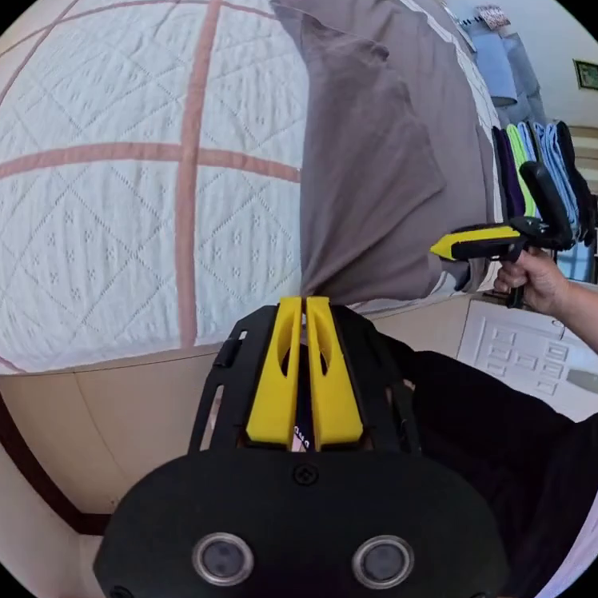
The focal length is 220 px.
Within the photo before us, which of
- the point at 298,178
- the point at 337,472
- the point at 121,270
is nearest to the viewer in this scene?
the point at 337,472

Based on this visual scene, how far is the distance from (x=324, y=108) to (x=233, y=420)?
21.8 centimetres

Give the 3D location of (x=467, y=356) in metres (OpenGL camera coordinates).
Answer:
(1.769, -0.600, -1.912)

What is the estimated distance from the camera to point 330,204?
0.167 m

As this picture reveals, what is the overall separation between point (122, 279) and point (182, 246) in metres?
0.046

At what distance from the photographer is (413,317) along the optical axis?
1.323 meters

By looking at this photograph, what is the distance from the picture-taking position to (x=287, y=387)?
75 mm

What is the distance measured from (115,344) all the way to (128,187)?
113 mm

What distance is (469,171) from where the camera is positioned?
0.312 meters

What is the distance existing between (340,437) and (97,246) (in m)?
0.164

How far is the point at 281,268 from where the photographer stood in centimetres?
17.4

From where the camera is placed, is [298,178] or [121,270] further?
[298,178]

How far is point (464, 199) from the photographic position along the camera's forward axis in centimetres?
29.9

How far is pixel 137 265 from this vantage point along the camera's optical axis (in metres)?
0.121

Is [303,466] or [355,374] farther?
[355,374]

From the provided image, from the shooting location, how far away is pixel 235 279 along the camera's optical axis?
159 millimetres

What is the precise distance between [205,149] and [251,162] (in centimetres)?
3.4

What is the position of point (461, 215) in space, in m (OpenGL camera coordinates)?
(0.265, 0.136, -0.293)

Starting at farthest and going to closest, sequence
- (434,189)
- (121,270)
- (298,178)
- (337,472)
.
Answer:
(434,189)
(298,178)
(121,270)
(337,472)

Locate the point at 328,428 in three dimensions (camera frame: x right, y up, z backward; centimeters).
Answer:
(0.9, -4.0, -6.2)

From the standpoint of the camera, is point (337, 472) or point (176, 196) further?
point (176, 196)

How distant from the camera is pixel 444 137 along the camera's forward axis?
256mm

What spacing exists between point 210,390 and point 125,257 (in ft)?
0.352
